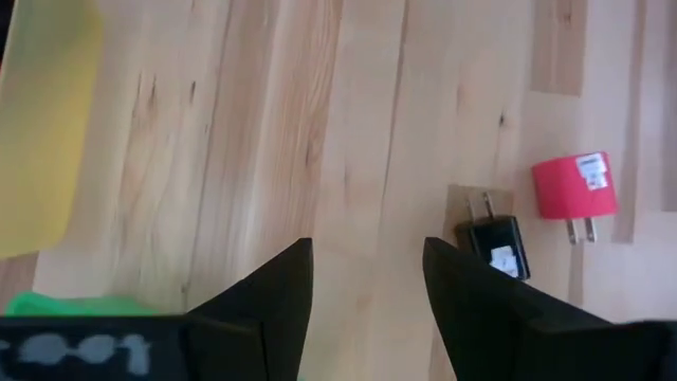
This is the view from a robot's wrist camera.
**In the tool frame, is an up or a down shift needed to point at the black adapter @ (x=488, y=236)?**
Down.

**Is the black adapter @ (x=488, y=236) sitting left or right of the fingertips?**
Right.

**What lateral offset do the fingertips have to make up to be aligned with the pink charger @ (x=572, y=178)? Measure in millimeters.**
Right: 131 mm.

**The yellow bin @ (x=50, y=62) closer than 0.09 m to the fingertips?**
No.

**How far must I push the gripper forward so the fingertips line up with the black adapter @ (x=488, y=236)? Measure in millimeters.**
86 mm.

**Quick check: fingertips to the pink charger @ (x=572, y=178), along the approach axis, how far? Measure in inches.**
4.0 in.

